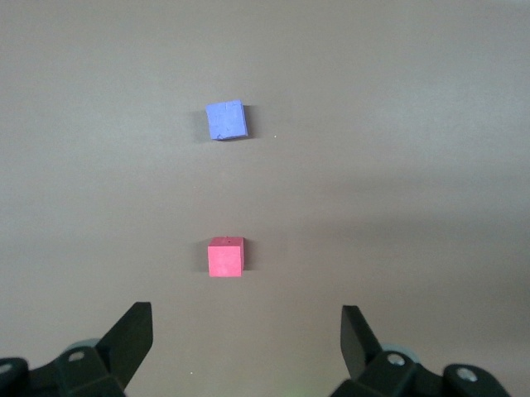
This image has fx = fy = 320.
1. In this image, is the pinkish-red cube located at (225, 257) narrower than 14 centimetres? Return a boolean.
true
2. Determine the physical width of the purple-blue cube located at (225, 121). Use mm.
approx. 63 millimetres
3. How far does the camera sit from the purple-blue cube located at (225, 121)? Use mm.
approx. 546 millimetres
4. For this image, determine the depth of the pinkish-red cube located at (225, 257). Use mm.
approx. 598 millimetres
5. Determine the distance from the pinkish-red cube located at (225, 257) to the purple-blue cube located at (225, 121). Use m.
approx. 0.245 metres
